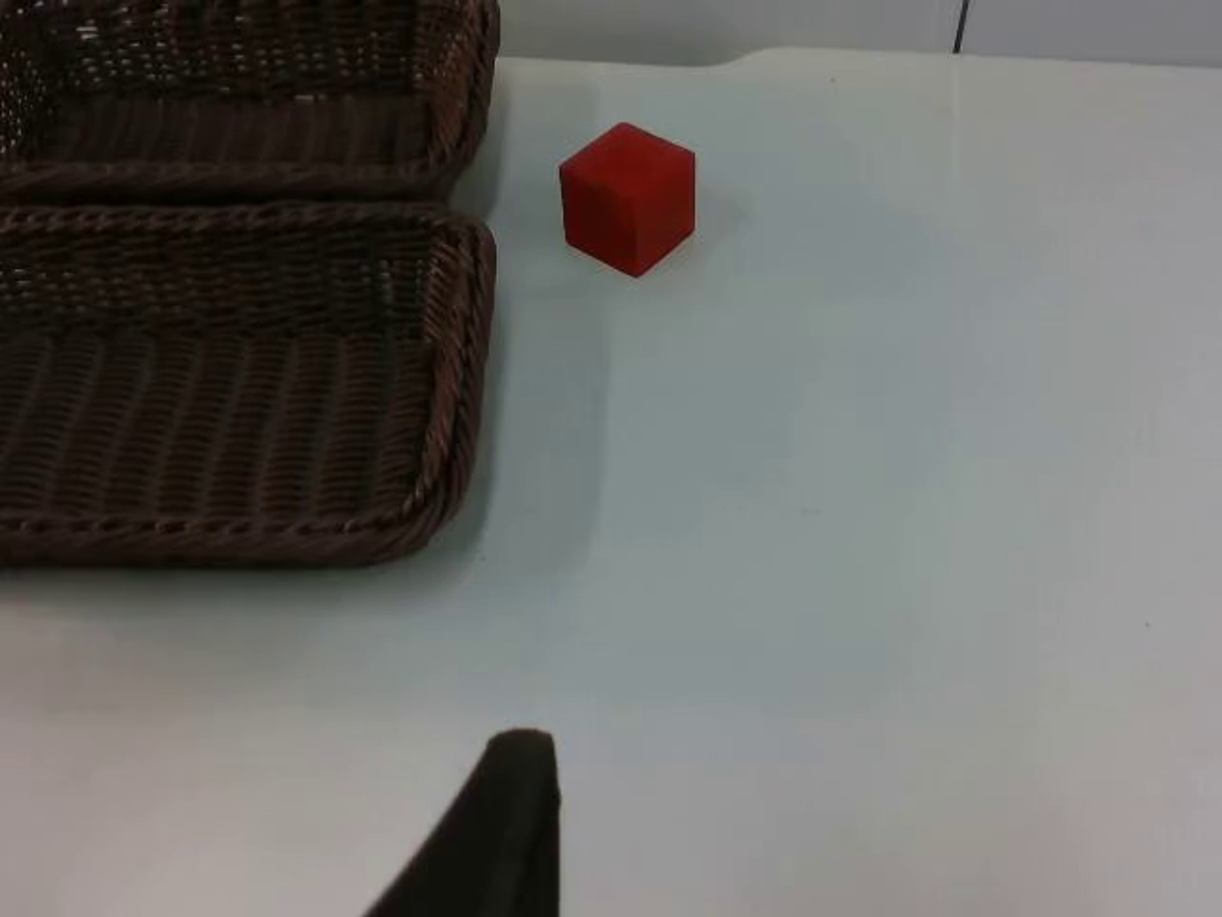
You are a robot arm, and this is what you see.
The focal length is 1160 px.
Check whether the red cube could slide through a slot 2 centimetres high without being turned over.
no
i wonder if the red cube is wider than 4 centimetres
yes
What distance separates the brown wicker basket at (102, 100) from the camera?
~68.5 centimetres
